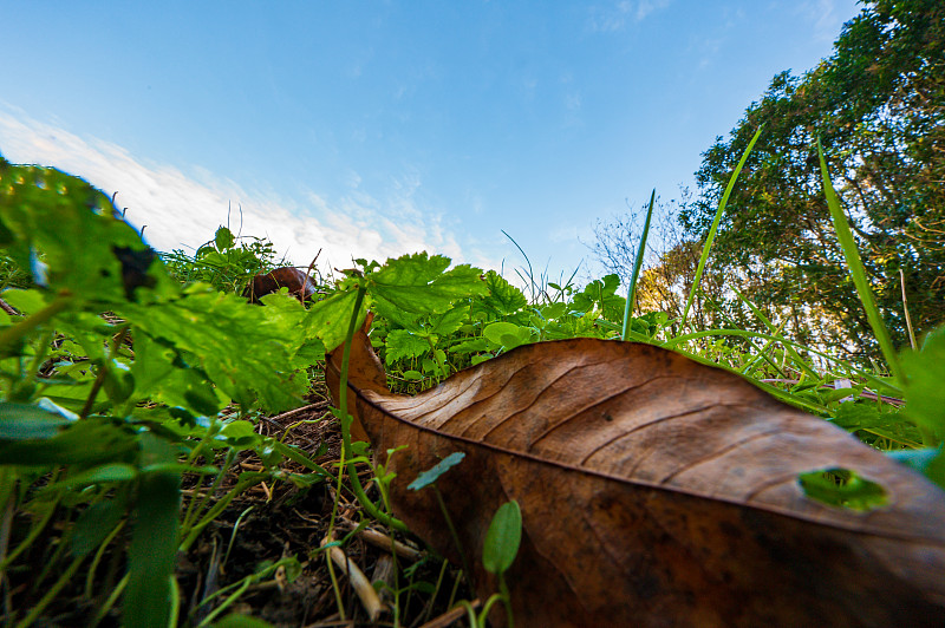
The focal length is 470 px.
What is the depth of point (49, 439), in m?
0.075
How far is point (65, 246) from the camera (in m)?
0.078
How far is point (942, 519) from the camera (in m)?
0.057
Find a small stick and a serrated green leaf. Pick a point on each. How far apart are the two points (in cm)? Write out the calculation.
Small stick: pixel (384, 542), depth ≈ 10.4 cm
Serrated green leaf: pixel (232, 345), depth ≈ 9.5 cm
Gap in the image plane ≈ 5.3 cm
Depth gap = 10.4 - 9.5 = 0.9 cm
Total distance = √(gap in the image plane² + depth gap²) = √(5.3² + 0.9²) = 5.4 cm
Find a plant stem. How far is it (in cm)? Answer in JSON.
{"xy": [346, 430], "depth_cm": 11.3}
